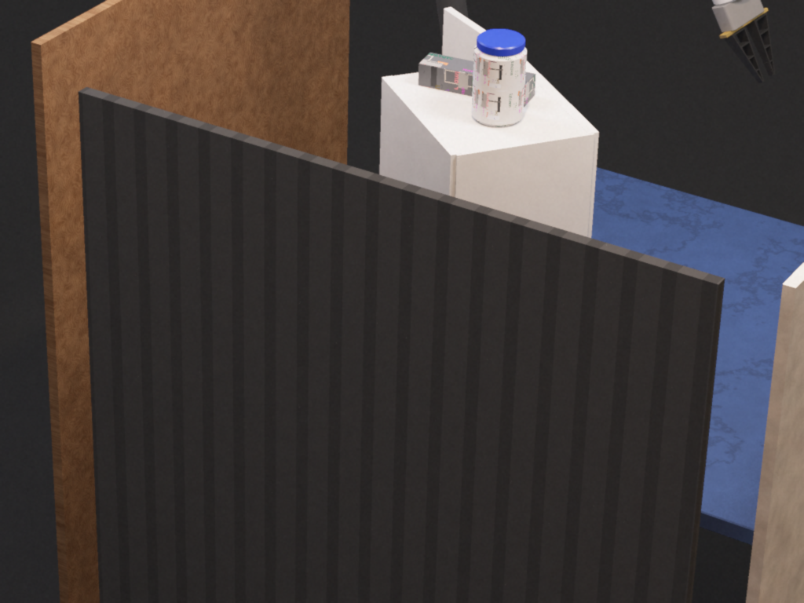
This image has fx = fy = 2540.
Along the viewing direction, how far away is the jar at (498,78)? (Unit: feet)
12.7
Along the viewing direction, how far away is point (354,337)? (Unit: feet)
12.0
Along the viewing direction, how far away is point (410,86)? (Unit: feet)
13.3
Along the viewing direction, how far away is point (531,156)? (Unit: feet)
12.8
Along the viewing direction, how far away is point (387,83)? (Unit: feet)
13.3
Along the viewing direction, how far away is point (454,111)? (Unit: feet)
13.0
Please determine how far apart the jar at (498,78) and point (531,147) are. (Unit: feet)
0.4
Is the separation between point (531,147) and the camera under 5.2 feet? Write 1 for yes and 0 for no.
0
